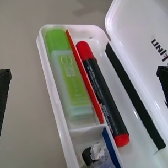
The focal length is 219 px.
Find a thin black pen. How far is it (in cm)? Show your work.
Pixel: (134, 96)
Opposite edges: (106, 46), (161, 148)
Apparent size = sqrt((161 - 106)**2 + (148 - 46)**2) = 116 px
Real size ~ 13.2 cm
Distance = focal length * real size / apparent size = 219 * 13.2 / 116 = 24.9 cm
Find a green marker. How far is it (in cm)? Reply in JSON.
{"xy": [68, 73], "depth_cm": 22.6}
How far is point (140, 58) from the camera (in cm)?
23.7
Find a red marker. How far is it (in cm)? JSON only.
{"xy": [101, 93], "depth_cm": 21.8}
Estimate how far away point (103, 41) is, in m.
0.29
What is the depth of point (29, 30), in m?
0.28
